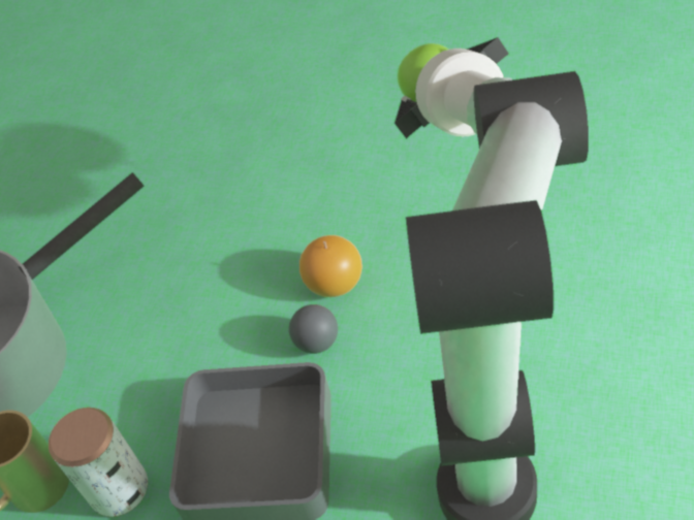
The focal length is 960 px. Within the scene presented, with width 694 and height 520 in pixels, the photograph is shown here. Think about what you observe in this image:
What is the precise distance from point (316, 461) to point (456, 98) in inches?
16.13

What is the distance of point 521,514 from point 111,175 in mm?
754

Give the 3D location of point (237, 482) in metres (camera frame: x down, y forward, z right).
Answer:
(0.236, 1.019, -0.117)

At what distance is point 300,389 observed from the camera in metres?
1.08

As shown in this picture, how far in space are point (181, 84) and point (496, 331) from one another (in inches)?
37.76

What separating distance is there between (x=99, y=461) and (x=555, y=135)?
20.97 inches

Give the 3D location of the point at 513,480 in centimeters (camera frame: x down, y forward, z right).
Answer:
(21.1, 92.1, 16.0)

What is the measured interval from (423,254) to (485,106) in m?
0.23

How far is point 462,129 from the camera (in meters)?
0.94

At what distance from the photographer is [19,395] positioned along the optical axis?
1.08 m

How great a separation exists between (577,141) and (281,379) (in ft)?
1.52

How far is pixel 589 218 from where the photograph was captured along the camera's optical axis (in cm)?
118.2

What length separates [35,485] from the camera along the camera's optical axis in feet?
3.28

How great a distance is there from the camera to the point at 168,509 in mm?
1014

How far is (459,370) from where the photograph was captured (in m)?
0.70

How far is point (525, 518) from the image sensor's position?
93.1 cm

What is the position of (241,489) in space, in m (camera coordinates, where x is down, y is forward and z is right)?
(0.242, 1.013, -0.112)

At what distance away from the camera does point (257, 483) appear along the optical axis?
101.5 cm
